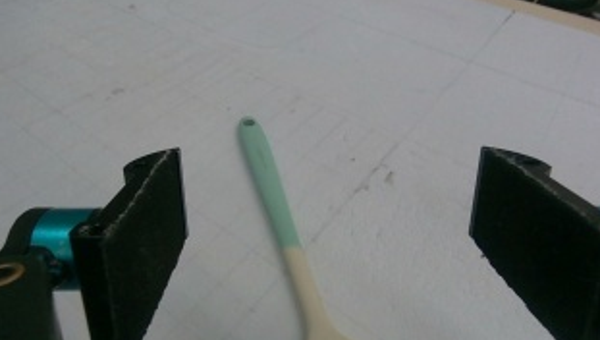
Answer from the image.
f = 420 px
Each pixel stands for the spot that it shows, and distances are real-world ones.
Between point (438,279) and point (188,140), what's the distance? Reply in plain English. ~6.5 inches
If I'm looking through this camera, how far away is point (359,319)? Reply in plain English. Roughly 7.3 inches.
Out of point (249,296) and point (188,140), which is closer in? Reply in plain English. That would be point (249,296).
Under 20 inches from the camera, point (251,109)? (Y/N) Y
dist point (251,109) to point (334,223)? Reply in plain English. About 4.3 inches apart.
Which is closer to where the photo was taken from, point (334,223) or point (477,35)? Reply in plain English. Should be point (334,223).
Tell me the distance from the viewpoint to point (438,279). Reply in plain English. I'd say 8.0 inches.
